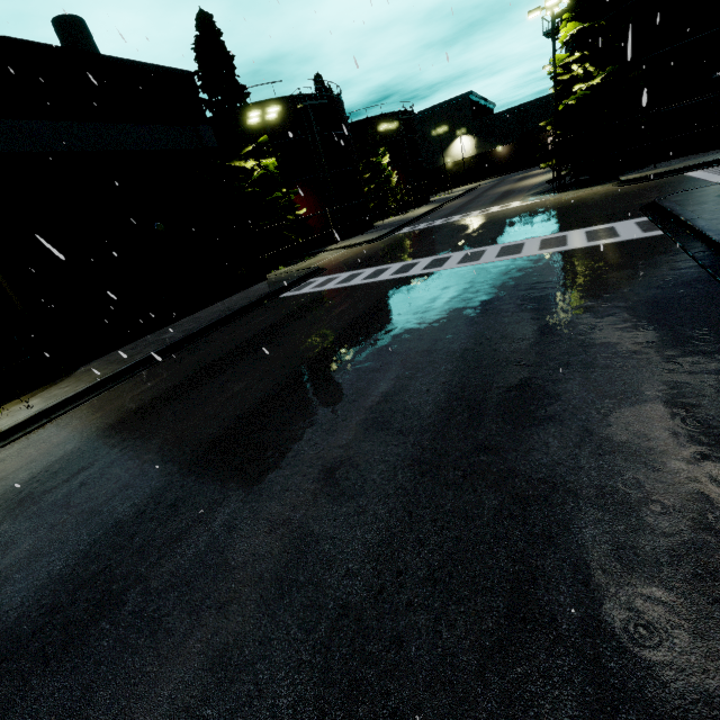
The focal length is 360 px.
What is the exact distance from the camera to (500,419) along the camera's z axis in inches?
189

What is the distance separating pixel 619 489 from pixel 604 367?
7.86ft

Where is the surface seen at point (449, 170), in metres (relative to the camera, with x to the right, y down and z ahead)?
(18.93, -40.12, 76.19)

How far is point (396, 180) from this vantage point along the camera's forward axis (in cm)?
4997

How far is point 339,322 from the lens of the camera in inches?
428

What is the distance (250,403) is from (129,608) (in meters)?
4.03

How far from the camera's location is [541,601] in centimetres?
274

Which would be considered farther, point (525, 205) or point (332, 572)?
point (525, 205)

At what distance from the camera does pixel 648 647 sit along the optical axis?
2.34 m

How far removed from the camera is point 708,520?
295 centimetres

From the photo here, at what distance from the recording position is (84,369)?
43.2 feet

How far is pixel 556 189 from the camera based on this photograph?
2573cm

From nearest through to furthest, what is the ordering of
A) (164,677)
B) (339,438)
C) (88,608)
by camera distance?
(164,677)
(88,608)
(339,438)

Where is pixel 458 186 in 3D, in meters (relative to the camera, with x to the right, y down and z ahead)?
(21.00, -37.09, 76.81)

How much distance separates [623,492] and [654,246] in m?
8.96

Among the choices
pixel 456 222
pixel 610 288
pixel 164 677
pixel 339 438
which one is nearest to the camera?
pixel 164 677

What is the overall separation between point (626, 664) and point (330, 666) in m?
2.01

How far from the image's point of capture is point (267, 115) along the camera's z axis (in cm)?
2486

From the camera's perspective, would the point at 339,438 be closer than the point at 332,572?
No

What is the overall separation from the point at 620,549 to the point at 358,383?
463cm

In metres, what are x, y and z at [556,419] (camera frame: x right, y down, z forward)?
(2.46, 0.74, 4.51)

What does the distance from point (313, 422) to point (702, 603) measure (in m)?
4.77

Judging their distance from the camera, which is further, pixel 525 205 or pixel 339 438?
pixel 525 205
